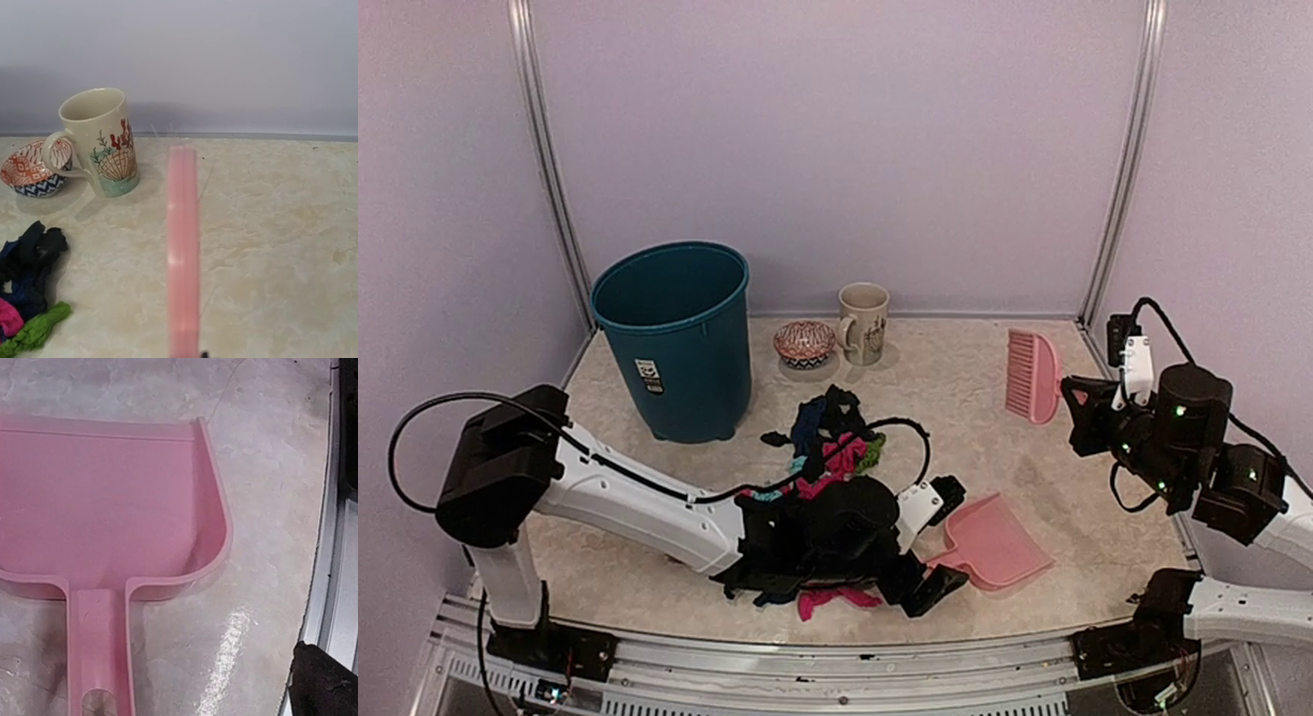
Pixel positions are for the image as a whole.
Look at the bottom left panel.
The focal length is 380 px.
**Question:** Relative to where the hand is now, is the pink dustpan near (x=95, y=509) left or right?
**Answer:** left

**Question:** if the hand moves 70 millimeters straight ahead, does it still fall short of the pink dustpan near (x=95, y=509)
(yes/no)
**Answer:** yes

